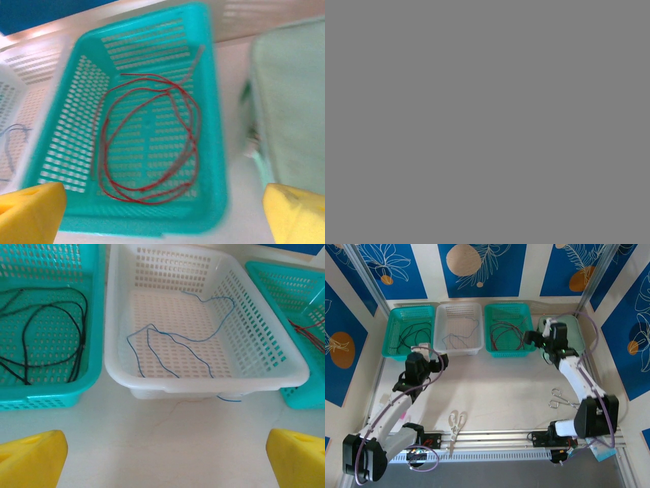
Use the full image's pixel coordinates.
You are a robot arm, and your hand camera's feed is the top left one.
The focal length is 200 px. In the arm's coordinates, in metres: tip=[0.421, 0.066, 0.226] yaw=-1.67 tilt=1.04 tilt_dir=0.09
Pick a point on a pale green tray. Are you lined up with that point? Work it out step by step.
Pale green tray: at (289, 102)
Where the gripper would land if lowered vertically: (198, 217)
Error right in the picture: about 0.111 m
Error up in the picture: about 0.117 m
Picture right, in the arm's axes = (cos(yaw), sin(yaw)) = (cos(-1.67), sin(-1.67)) = (-0.099, -0.995)
Picture up, in the arm's axes = (-sin(yaw), cos(yaw)) = (0.995, -0.099)
Move = error right * picture right + error up * picture up = 0.111 * (-0.099, -0.995) + 0.117 * (0.995, -0.099) = (0.105, -0.122) m
New position = tip + move = (0.421, 0.066) + (0.105, -0.122) = (0.526, -0.056) m
Distance to move = sqrt(0.105^2 + (-0.122)^2) = 0.161 m
Lined up (within 0.02 m)? 0.161 >= 0.02, so no
